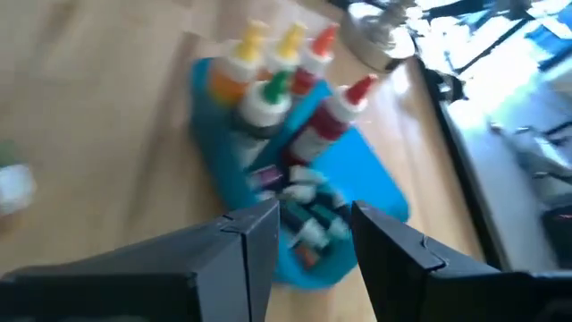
point 202,146 vs point 295,16 closest - point 202,146
distance from camera to point 505,35 - 254.3 cm
point 453,129 vs point 23,198 farther - point 453,129
